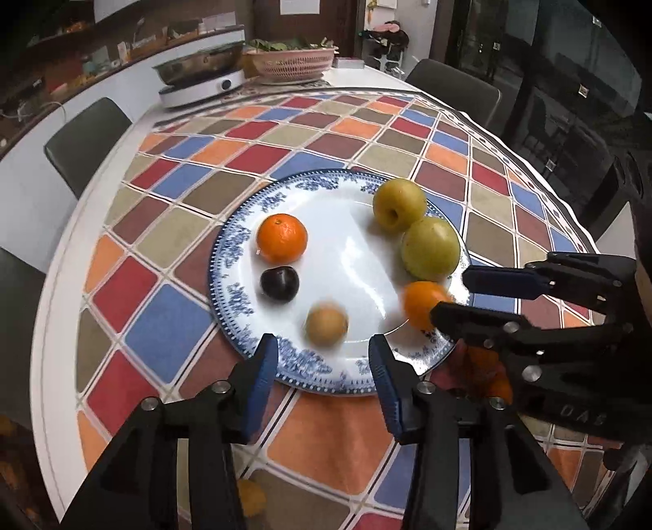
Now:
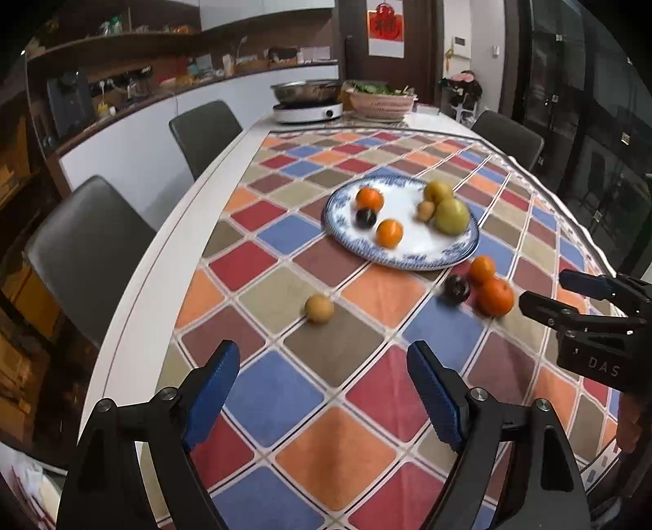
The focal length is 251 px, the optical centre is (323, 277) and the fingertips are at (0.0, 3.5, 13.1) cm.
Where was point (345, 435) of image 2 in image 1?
out of view
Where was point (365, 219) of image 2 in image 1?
[278, 287]
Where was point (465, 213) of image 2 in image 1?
[454, 241]
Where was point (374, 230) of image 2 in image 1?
[294, 311]
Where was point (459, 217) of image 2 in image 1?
[444, 250]
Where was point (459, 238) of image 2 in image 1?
[444, 282]
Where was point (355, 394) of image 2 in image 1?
out of view
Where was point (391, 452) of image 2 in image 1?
out of view
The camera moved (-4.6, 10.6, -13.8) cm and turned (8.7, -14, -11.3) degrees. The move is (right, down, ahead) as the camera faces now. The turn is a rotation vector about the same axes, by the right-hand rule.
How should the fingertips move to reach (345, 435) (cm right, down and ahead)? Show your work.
Same point in image 1: out of view, so can't triangulate
Depth by eye: about 16.3 cm
Right of the camera: about 1.7 cm
Down from the camera: about 12.0 cm
Offset = (right, down, depth) - fingertips = (1.7, 12.0, 16.3) - (0.0, 3.5, 13.1) = (1.7, 8.5, 3.2) cm
If I closed now, would that point be between the fingertips? no
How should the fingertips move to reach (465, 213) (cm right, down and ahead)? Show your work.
Same point in image 1: (454, 241)
Lens distortion: too large to triangulate
Depth by eye: about 28.1 cm
Right of the camera: about 18.6 cm
Down from the camera: about -8.2 cm
Offset = (right, down, depth) - fingertips = (18.6, -8.2, 28.1) - (0.0, 3.5, 13.1) = (18.6, -11.7, 15.0) cm
If I closed now, would that point be between the fingertips? no
